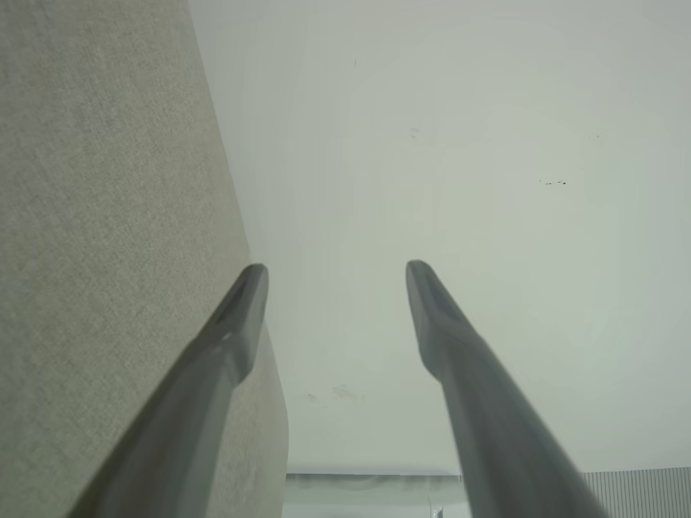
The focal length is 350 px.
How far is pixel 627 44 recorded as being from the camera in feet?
1.57

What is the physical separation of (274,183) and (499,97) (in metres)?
0.38

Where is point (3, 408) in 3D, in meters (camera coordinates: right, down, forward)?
(-0.132, 0.058, 0.133)

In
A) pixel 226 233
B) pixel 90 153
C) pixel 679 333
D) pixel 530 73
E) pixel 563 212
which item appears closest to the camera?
pixel 90 153

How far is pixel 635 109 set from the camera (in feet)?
1.75

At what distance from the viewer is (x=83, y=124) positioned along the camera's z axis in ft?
0.55

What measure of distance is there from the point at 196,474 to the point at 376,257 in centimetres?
64.0

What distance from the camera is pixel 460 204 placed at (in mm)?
630

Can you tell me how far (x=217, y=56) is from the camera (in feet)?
1.62

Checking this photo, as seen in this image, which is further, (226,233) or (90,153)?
(226,233)

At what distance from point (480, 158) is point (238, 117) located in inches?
15.58

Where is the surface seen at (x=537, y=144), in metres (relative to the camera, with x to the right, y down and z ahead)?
(0.315, -0.188, 0.568)

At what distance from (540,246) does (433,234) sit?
8.59 inches

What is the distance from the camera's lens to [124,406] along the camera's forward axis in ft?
0.65

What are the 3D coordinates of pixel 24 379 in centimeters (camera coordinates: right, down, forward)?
(-13.0, 4.9, 14.1)

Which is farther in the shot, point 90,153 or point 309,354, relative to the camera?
point 309,354

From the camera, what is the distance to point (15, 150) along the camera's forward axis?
134mm

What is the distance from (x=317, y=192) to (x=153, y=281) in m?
0.42

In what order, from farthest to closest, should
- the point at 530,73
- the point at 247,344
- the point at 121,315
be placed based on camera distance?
the point at 530,73, the point at 121,315, the point at 247,344

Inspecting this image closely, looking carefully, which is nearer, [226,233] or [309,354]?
[226,233]

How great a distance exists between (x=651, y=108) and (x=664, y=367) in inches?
24.57

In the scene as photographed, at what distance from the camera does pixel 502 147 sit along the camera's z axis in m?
0.57

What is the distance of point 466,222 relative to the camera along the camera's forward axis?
0.65 m
